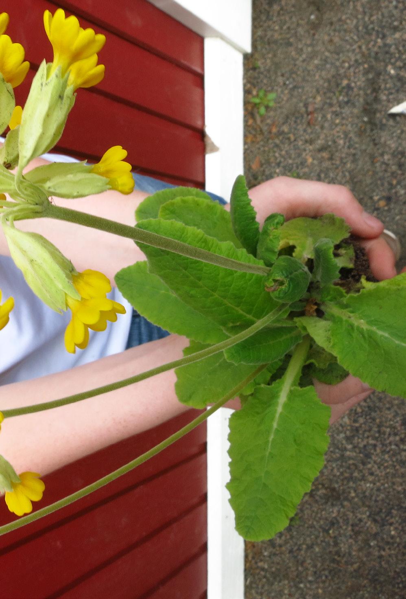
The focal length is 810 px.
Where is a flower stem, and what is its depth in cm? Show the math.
Position in the image: (150, 240)
Edge pixels: (46, 207), (267, 273)
Size in pixels = sqrt((267 - 46)^2 + (273 - 207)^2) = 231 px
Real size ≈ 9.9 cm
Depth = focal length * real size / size in pixels = 810 * 9.9 / 231 = 34.7 cm
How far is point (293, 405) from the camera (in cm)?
49.5
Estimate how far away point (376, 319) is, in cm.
46.9
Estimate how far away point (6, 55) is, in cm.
35.9
